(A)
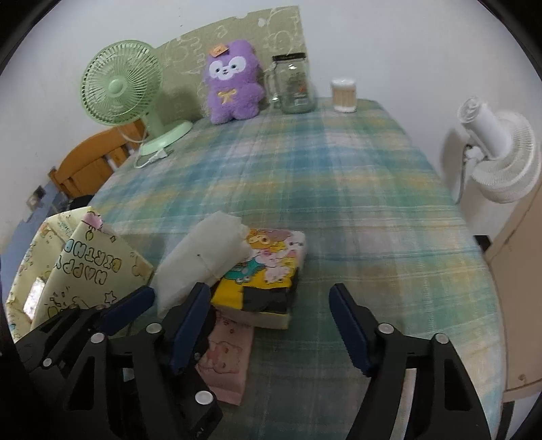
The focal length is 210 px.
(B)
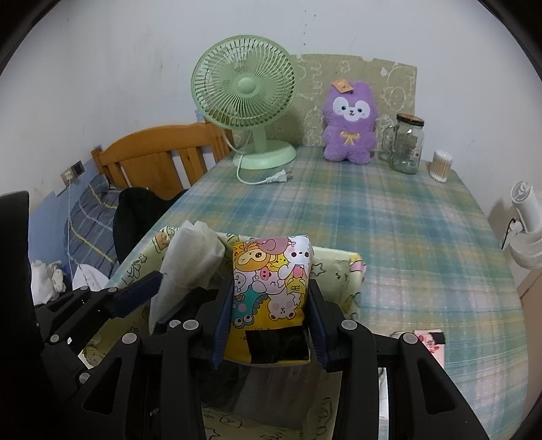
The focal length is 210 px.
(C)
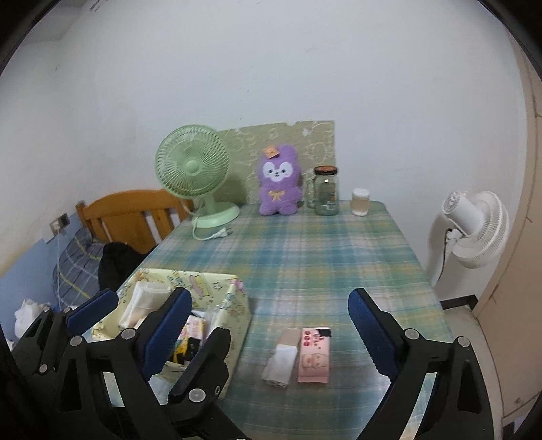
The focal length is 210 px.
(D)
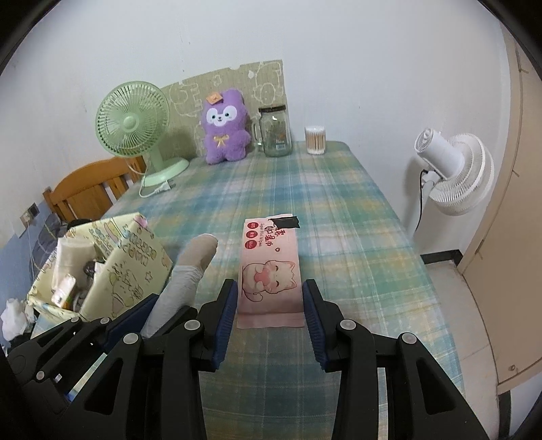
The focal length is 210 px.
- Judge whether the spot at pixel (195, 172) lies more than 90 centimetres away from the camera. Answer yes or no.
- no
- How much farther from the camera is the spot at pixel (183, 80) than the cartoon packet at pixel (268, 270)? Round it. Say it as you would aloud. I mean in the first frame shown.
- thirty centimetres
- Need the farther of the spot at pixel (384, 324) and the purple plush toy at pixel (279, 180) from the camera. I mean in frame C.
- the purple plush toy at pixel (279, 180)
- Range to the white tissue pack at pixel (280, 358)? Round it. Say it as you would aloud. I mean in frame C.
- twenty-four centimetres
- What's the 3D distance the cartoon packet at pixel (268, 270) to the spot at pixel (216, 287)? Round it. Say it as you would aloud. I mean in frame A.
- four centimetres
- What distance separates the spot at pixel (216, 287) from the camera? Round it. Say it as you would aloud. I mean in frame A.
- fourteen centimetres
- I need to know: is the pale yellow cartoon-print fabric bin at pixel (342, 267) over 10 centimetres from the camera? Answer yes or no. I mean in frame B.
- yes
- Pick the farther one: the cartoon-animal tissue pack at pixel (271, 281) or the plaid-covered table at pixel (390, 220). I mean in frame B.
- the plaid-covered table
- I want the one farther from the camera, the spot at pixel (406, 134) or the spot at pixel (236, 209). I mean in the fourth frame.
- the spot at pixel (406, 134)
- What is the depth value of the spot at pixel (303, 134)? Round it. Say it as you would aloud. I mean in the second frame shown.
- fifty-six centimetres
